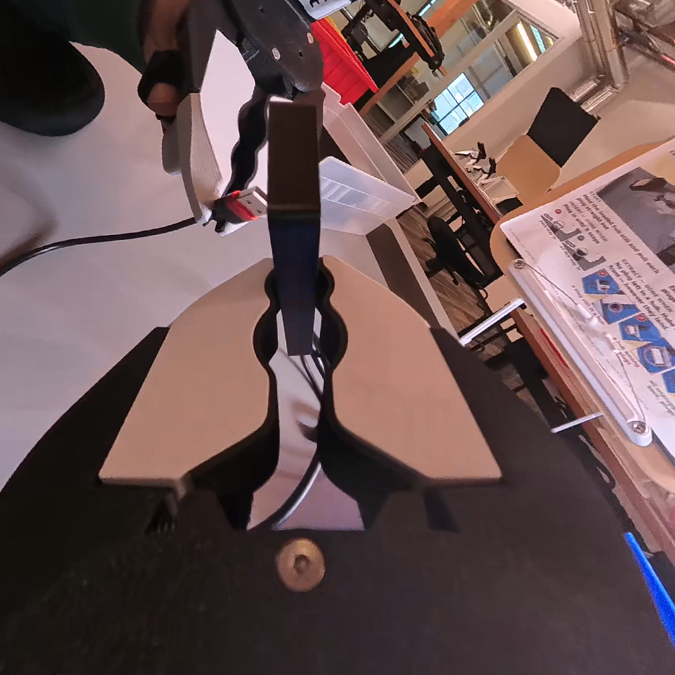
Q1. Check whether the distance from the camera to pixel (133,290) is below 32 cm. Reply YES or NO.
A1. YES

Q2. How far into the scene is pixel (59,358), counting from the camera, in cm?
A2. 18.2 cm

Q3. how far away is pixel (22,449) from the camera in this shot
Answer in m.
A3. 0.156 m

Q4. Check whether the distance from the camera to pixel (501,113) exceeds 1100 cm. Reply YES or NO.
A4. NO

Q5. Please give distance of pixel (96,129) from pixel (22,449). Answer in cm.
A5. 25.0 cm

